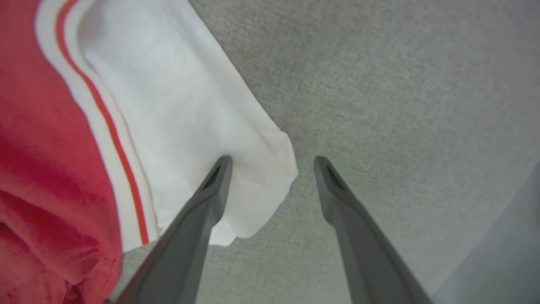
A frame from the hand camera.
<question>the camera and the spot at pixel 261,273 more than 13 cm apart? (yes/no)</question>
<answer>yes</answer>
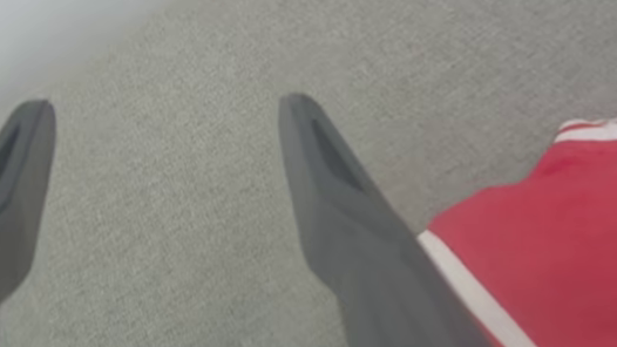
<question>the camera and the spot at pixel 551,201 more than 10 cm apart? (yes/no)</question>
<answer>yes</answer>
